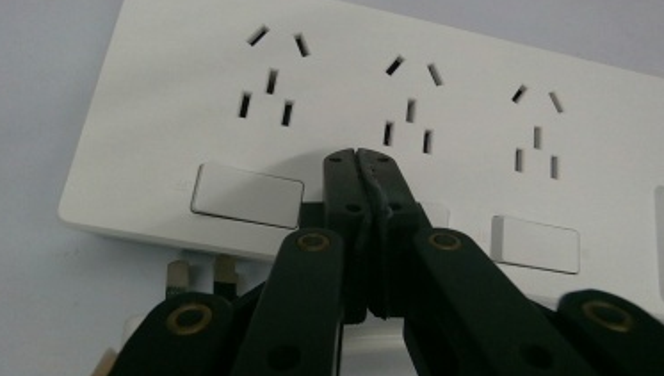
[request] Which of the two, the surface at [202, 16] or the surface at [479, 15], is further from the camera?
[reply] Probably the surface at [479, 15].
[request] How much distance separates the camera from the strip at [449, 81]? Give it in centimeters.
[reply] Somewhere near 12.6 cm.
[request] What is the depth value of the surface at [356, 86]? Give it in centimeters.
[reply] Approximately 12.0 cm.
[request] How far away does the surface at [623, 211] sit from the point where this was shot? Give it in centimeters.
[reply] The camera is 12.7 cm from the surface at [623, 211].
[request] Find the distance between the surface at [253, 177] and the camera. Give it in centimeters.
[reply] 10.8 cm from the camera.
[request] How far is the surface at [444, 159] from me, looking through this camera? Give it in centimeters.
[reply] Close to 12.0 cm.
